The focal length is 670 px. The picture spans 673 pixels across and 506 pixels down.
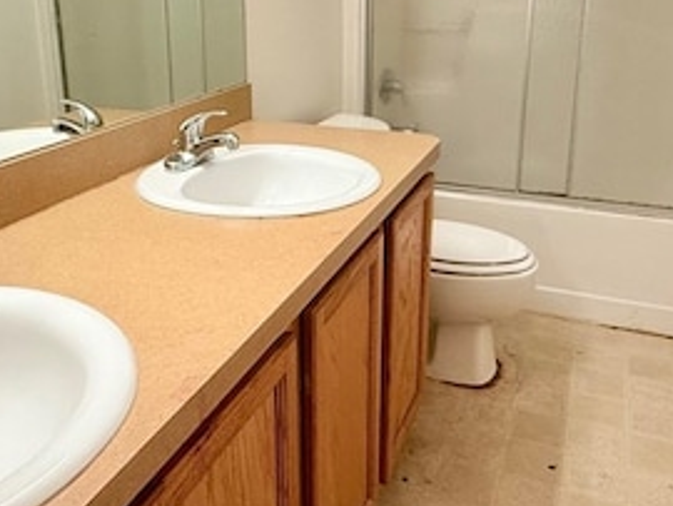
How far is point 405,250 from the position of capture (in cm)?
148

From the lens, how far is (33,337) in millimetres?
799

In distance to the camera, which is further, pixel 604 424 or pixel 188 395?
pixel 604 424

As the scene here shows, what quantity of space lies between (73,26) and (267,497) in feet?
2.93

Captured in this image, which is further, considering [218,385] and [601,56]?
[601,56]

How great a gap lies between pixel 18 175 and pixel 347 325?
61 centimetres

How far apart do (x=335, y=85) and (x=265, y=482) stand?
5.93 ft

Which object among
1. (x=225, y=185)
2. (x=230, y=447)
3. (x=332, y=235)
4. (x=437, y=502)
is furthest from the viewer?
(x=437, y=502)

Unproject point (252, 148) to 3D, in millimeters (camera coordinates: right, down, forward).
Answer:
(-198, -249, 1541)

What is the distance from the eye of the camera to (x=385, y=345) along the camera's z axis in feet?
4.70

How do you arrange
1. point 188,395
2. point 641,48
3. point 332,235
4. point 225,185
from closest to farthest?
point 188,395, point 332,235, point 225,185, point 641,48

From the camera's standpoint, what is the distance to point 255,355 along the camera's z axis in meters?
0.82

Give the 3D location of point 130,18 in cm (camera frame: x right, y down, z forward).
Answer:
(-45, -51, 139)

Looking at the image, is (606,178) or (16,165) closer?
(16,165)

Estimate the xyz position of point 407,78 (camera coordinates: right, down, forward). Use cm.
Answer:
(28, -71, 267)

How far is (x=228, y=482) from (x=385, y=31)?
2.12 m

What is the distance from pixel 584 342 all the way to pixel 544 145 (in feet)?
2.36

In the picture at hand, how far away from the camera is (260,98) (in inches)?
74.5

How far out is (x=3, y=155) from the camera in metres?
1.10

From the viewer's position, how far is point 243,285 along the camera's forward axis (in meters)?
0.90

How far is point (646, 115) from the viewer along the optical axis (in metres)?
2.47

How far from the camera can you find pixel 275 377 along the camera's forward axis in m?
0.91

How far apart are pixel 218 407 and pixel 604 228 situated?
1.99 metres
